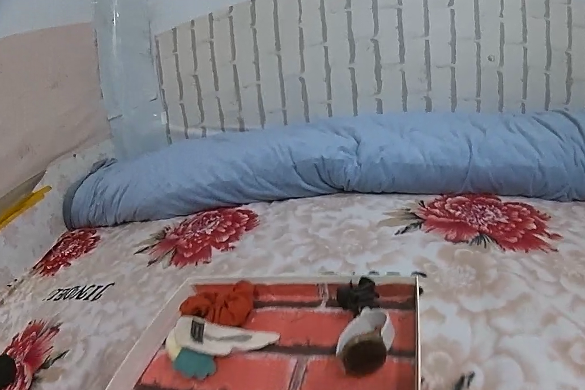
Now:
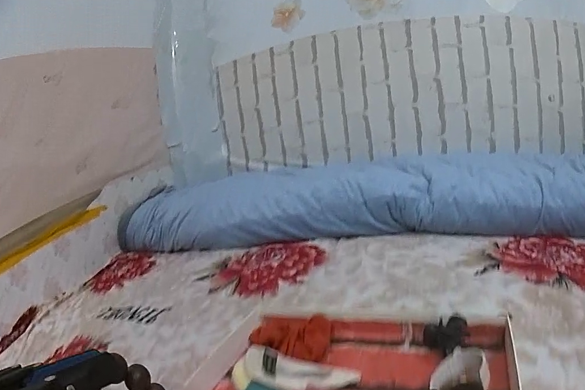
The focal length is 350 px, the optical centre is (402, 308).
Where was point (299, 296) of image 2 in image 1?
[229, 262]
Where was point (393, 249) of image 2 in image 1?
[320, 211]
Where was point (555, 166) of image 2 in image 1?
[487, 126]
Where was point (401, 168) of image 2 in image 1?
[333, 130]
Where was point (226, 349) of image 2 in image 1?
[161, 321]
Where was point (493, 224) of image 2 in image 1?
[419, 184]
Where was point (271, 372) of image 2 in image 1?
[199, 340]
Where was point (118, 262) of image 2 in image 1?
[65, 241]
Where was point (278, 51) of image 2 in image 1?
[217, 17]
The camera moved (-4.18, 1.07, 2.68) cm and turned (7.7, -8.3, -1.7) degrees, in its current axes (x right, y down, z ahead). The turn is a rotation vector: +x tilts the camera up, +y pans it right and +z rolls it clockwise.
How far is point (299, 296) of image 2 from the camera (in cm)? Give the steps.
Match in image 1: (229, 262)
Lens distortion: too large to triangulate
Depth ≈ 54.5 cm
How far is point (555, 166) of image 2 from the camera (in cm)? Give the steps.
Match in image 1: (487, 126)
Lens distortion: too large to triangulate
Depth ≈ 73.0 cm
